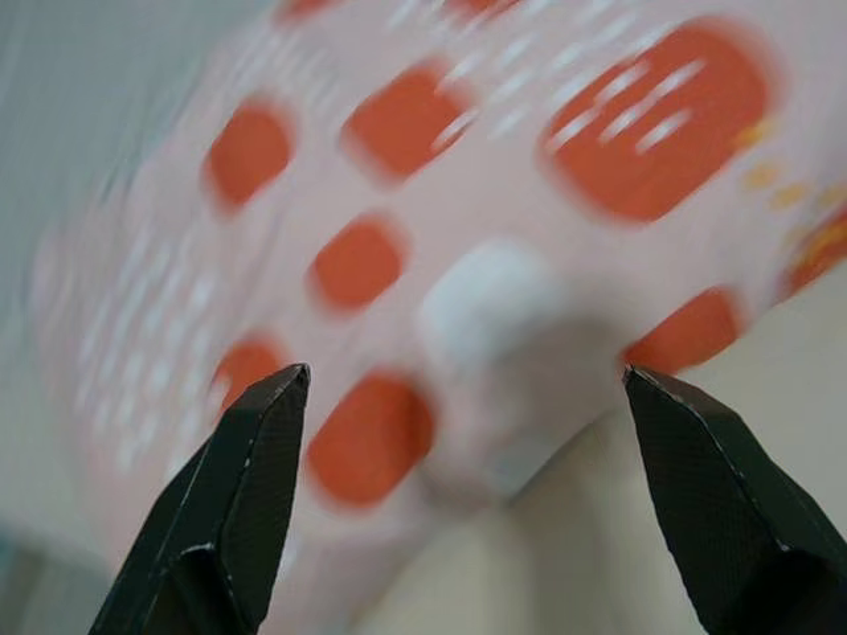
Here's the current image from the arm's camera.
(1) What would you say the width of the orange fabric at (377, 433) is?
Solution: 51 mm
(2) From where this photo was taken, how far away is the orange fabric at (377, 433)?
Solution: 203 mm
